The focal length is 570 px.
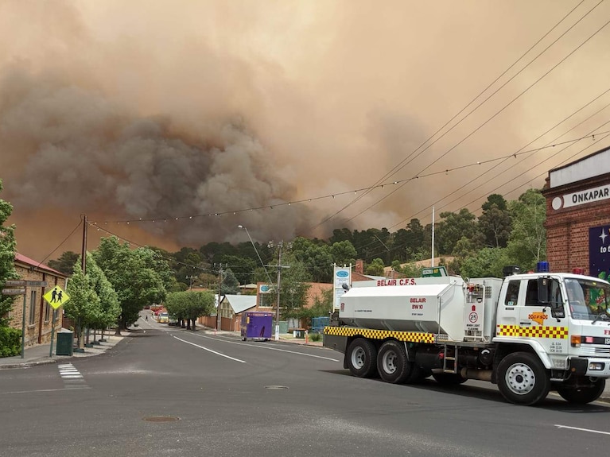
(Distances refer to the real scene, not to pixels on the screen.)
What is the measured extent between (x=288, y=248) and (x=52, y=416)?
5508 cm

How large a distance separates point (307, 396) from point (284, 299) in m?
56.1

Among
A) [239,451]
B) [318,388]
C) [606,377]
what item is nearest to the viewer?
[239,451]

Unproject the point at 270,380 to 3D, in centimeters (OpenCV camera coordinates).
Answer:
(-99, 428, 1615)

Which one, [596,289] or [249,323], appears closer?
[596,289]

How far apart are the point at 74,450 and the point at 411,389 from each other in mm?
9445

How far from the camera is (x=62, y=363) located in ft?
72.9

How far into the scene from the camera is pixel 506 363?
12836 mm

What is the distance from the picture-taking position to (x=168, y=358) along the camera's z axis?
83.9 feet

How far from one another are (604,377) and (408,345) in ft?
16.4

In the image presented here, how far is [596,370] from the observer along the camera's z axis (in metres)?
11.8

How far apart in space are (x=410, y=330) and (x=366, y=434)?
7.41 meters

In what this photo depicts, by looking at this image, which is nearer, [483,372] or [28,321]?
[483,372]

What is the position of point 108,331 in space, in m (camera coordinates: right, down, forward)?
(-23.75, 12.41, 69.23)

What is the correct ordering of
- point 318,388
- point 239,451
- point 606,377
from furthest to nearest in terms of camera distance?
point 318,388 > point 606,377 > point 239,451

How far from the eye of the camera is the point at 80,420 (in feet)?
30.2

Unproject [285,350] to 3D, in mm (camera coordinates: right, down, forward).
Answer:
(-1152, 7091, 33183)

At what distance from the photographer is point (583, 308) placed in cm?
1226

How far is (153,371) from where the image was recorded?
1855 centimetres

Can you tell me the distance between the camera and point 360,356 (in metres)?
17.4

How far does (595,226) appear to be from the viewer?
19.1 m

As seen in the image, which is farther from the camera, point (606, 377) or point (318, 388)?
point (318, 388)

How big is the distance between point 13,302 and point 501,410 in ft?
66.3
